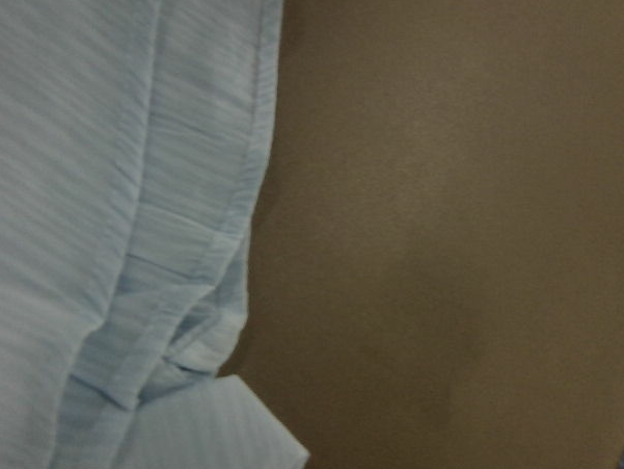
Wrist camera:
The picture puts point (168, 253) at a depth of 6.4 inches.
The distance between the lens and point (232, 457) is 5.9 inches.
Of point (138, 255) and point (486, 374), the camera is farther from point (486, 374).
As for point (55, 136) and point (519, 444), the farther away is point (519, 444).
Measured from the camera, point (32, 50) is 6.4 inches away.
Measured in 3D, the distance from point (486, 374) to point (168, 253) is 5.2 inches.
